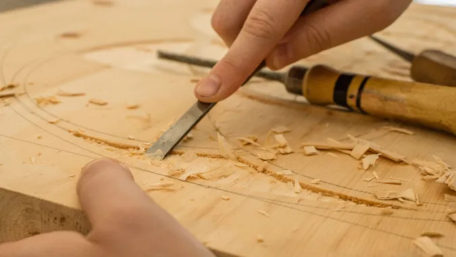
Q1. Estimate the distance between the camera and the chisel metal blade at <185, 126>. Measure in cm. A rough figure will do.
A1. approximately 34 centimetres

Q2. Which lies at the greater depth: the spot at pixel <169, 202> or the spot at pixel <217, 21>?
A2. the spot at pixel <217, 21>

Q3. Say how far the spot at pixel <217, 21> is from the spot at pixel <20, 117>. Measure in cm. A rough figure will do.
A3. approximately 11 centimetres

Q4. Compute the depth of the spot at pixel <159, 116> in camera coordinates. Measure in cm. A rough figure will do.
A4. approximately 36 centimetres

